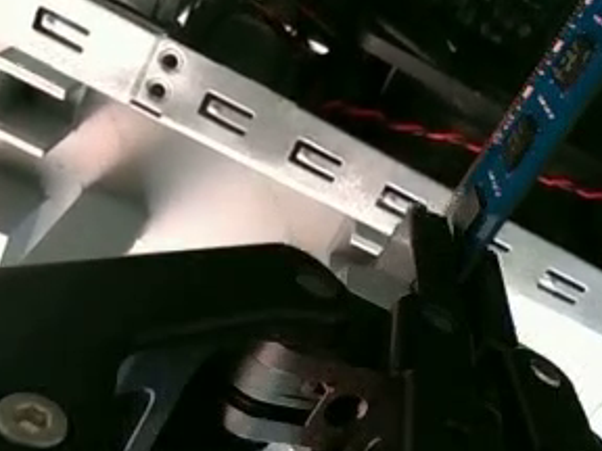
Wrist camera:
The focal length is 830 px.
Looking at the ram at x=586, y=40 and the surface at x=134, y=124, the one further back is the surface at x=134, y=124.
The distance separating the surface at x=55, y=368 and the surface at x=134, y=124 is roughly 11.5 inches.
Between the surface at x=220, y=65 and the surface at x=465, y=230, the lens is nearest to the surface at x=465, y=230.
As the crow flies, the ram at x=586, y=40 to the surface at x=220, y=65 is 3.1 inches.
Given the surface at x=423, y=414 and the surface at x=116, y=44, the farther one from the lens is the surface at x=116, y=44.
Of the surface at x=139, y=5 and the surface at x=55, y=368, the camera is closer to the surface at x=55, y=368.
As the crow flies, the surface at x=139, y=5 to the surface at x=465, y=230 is 3.5 inches.
